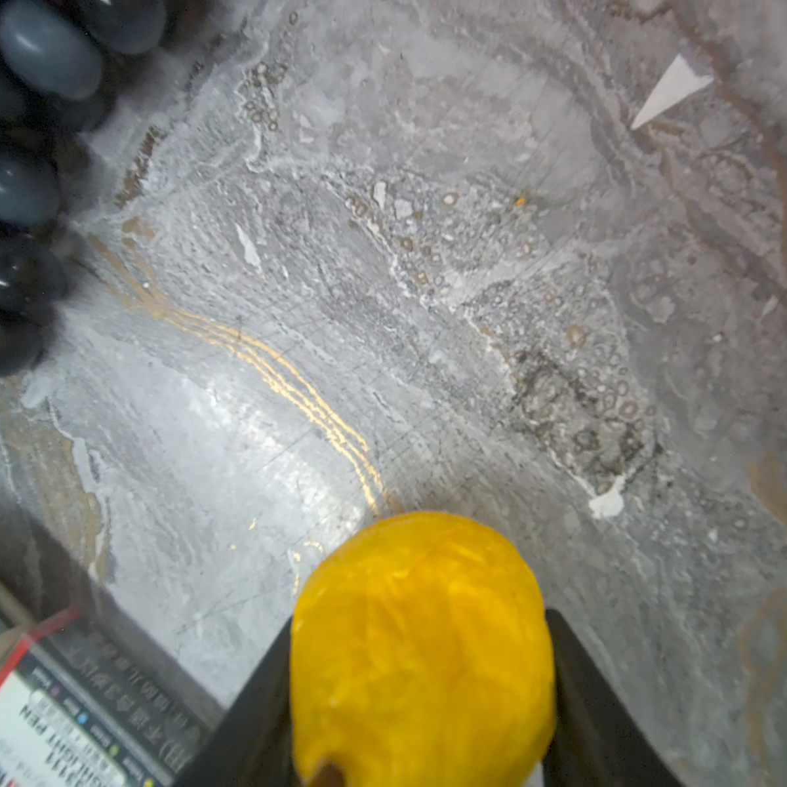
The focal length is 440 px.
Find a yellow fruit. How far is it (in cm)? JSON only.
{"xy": [422, 673], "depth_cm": 6.1}
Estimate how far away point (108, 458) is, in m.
0.124
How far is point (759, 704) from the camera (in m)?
0.104
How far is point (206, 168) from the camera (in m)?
0.120
